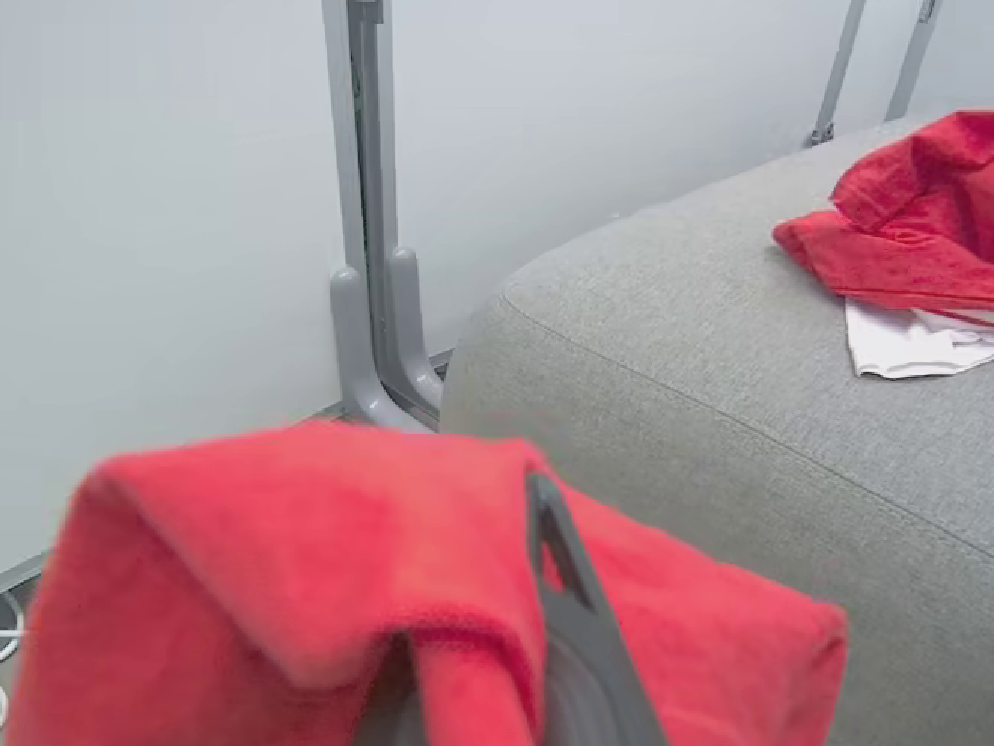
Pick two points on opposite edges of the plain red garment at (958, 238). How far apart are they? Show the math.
True span ≈ 12.5 cm
Endpoints: (947, 313), (978, 112)
Span in pixels = sqrt((978 - 947)^2 + (313 - 112)^2) = 203 px
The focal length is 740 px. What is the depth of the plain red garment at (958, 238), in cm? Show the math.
Distance = focal length * true span / span in pixels = 740 * 12.5 / 203 = 45.6 cm
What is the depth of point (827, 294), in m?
0.499
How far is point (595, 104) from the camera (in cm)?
96.1
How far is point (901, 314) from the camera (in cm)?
47.0
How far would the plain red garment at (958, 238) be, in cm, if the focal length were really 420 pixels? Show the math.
Distance = focal length * true span / span in pixels = 420 * 12.5 / 203 = 25.9 cm
